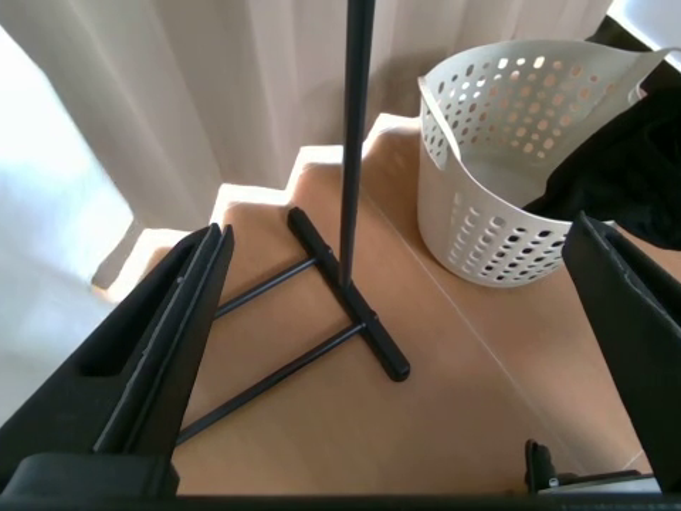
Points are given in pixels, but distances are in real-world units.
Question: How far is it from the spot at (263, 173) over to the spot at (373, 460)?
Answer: I get 573 millimeters.

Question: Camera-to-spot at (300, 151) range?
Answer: The depth is 1035 millimeters.

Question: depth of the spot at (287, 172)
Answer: Roughly 983 millimeters.

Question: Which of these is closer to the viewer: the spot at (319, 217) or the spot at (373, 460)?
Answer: The spot at (373, 460) is closer to the camera.

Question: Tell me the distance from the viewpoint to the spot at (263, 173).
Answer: I'd estimate 934 millimeters.

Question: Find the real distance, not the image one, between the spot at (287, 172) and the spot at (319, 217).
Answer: Around 118 millimeters, point to point.

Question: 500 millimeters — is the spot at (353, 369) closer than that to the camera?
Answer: no

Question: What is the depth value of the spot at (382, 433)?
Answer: Maybe 795 millimeters.

